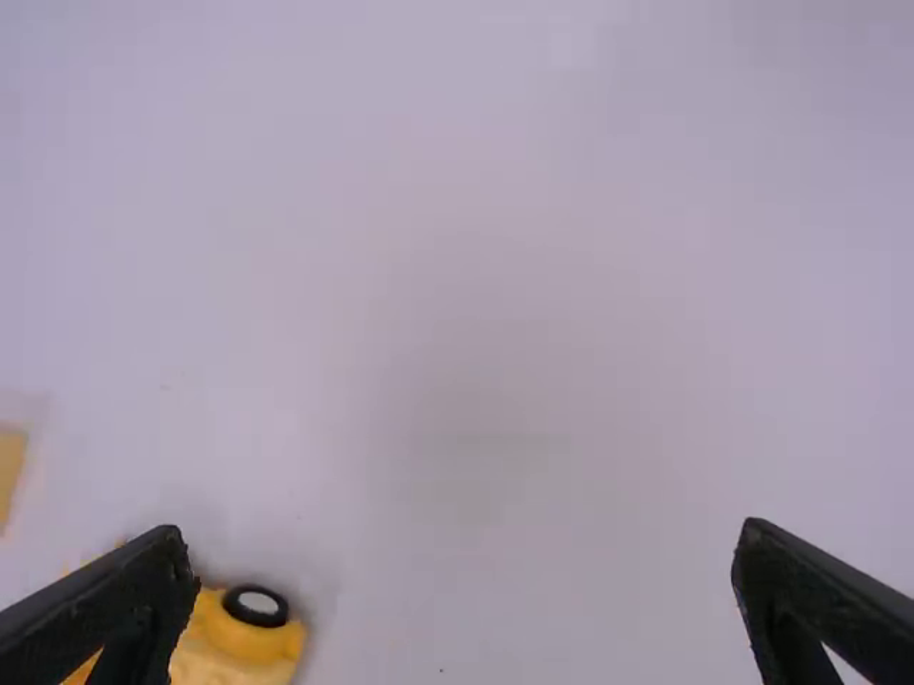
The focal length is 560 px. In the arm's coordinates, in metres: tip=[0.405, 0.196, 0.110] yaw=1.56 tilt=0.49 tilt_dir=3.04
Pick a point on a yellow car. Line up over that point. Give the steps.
Yellow car: pixel (239, 641)
Going straight down, the gripper lands at: (447, 441)
Gap right in the image ≈ -0.079 m
Gap up in the image ≈ -0.070 m
Image right, in the arm's axes = (cos(yaw), sin(yaw)) = (cos(1.56), sin(1.56)) = (0.011, 1.000)
Image up, in the arm's axes = (-sin(yaw), cos(yaw)) = (-1.000, 0.011)
Move = gap right × image right + gap up × image up = -0.079 × (0.011, 1.000) + (-0.070) × (-1.000, 0.011) = (0.069, -0.080) m
Goal = tip + move = (0.405, 0.196) + (0.069, -0.080) = (0.474, 0.116) m
Distance to move = √(0.069² + (-0.080)²) = 0.106 m
Lined up before the move (within 0.02 m)? 0.106 ≥ 0.02, so no
